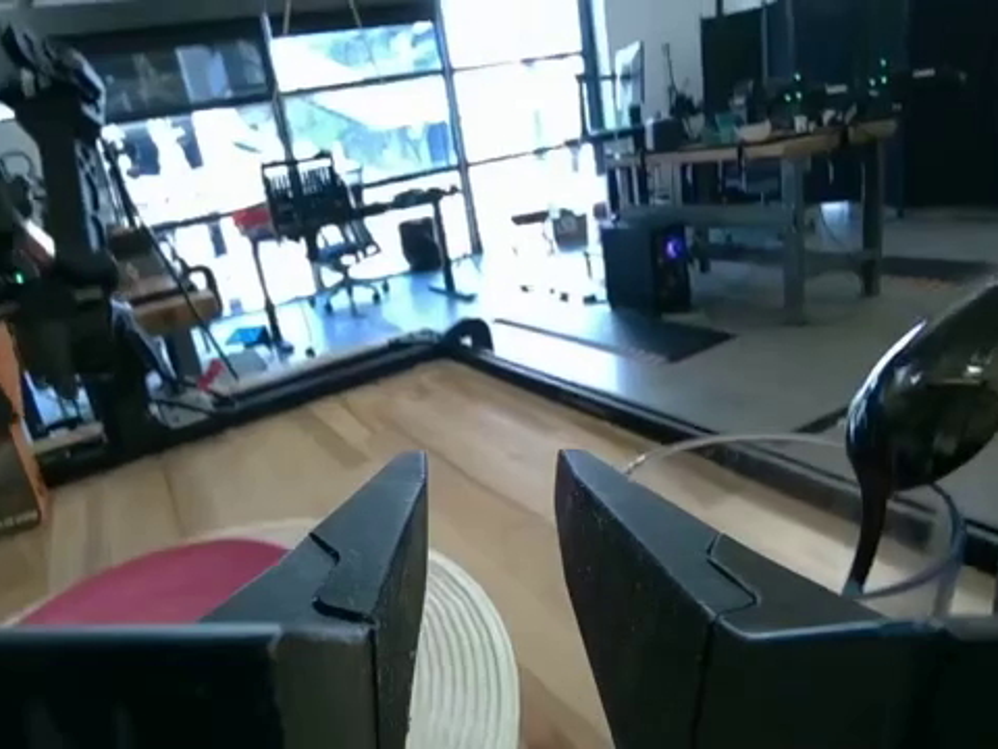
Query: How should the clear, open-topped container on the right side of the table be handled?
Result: It should be gripped gently and kept upright so that it does not tip over or crack.
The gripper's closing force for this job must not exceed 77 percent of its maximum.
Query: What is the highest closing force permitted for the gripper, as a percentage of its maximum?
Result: 77 percent
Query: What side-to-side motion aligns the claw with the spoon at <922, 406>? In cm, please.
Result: 12.3 centimeters right
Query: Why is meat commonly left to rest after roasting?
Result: Resting allows the juices to redistribute, so that less liquid is lost when the meat is carved.
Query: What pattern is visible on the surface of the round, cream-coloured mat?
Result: The mat has a pattern of concentric rings.
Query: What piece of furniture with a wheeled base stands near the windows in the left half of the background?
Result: An office chair
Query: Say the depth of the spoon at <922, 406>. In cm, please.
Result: 18.6 centimeters
